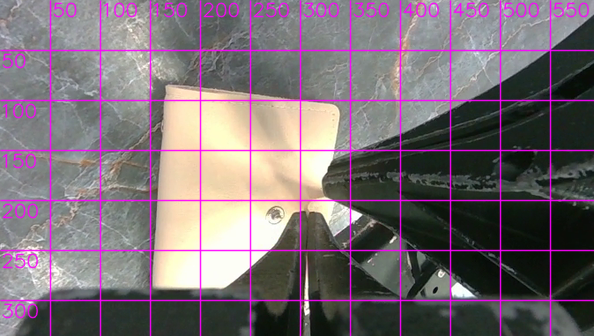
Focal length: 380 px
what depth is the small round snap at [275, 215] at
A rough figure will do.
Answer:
About 163 millimetres.
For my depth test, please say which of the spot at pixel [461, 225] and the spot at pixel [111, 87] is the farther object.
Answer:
The spot at pixel [111, 87].
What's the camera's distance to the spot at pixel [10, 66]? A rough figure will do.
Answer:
About 124 millimetres.
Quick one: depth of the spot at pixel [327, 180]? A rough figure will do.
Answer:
About 142 millimetres.
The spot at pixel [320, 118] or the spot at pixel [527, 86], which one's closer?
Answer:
The spot at pixel [527, 86].
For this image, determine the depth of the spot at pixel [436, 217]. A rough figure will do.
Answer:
About 114 millimetres.
